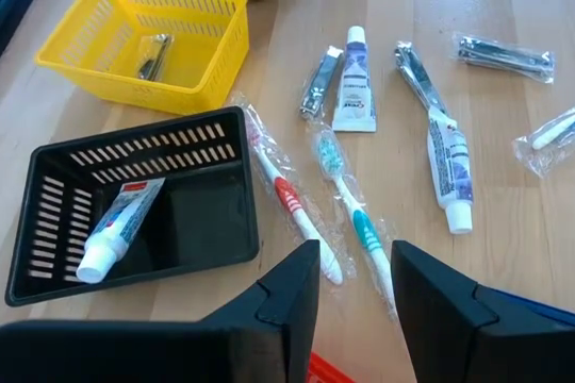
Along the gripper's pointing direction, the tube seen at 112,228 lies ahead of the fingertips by 10.6 centimeters.
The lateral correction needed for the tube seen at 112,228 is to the left.
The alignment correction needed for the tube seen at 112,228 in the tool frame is 14.8 centimeters to the left and 4.2 centimeters down.
